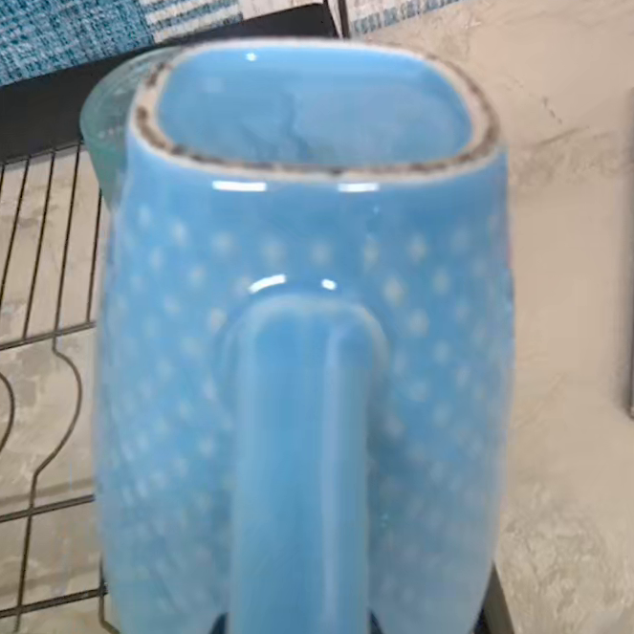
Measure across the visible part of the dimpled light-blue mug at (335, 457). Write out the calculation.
Actual span ~ 6.7 cm
Edge pixels: (96, 447), (500, 464)
Span in the image = sqrt((500 - 96)**2 + (464 - 447)**2) = 404 px
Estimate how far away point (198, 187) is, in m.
0.084
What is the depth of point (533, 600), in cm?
24.4
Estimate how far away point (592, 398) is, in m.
0.284
